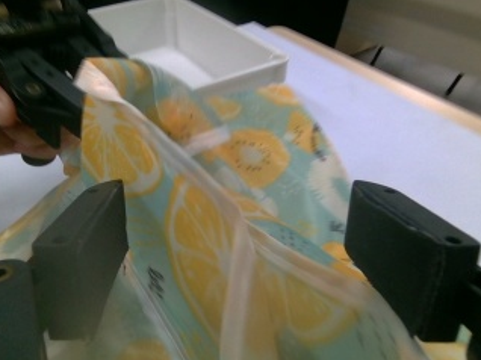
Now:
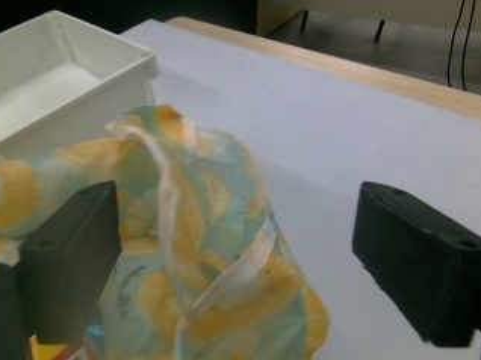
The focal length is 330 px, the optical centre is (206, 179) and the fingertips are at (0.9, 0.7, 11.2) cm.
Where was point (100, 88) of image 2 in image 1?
[223, 83]
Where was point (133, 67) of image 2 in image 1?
[266, 68]
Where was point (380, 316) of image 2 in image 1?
out of view
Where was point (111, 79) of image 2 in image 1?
[239, 76]
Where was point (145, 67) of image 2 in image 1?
[276, 70]
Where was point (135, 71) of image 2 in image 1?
[265, 73]
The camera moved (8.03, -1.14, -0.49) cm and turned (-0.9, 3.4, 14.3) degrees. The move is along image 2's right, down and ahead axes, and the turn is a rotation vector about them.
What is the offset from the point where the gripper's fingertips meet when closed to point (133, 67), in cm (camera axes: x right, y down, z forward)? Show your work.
Match in image 1: (266, 68)
Lens distortion: small
Corrected for the turn = (266, 68) rotated by (0.9, -3.4, -14.3) degrees = (217, 54)
Disparity in x = 217 − 133 = 84 px
Pixels from centre = 217 − 206 = 11 px
Depth = (focal length × move right − pixels from centre × move ahead) / disparity = (330 × 8.03 − 11 × (-0.49)) / 84 = (2649.9 − (-5.39)) / 84 = 2655.29 / 84 = 31.6 cm
Right of the camera = (x − centre x) × depth / focal length = (133 − 206) × 31.6 / 330 = -7.0 cm
Down from the camera = (y − centre y) × depth / focal length = (67 − 179) × 31.6 / 330 = -10.7 cm
Offset = (right, down, depth) − fingertips = (-7.0, -10.7, 31.6) − (0.9, 0.7, 11.2) = (-7.9, -11.4, 20.4) cm
Would closing now pinch that exact spot? no
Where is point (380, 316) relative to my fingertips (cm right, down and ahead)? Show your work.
Match in image 1: out of view, so can't triangulate
Depth by eye ≈ 20.3 cm
Right of the camera = (x − centre x) × depth / focal length = (380 − 206) × 20.3 / 330 = 10.7 cm
Down from the camera = (y − centre y) × depth / focal length = (316 − 179) × 20.3 / 330 = 8.4 cm
Offset = (right, down, depth) − fingertips = (10.7, 8.4, 20.3) − (0.9, 0.7, 11.2) = (9.8, 7.7, 9.1) cm
Would closing now pinch that exact spot? no
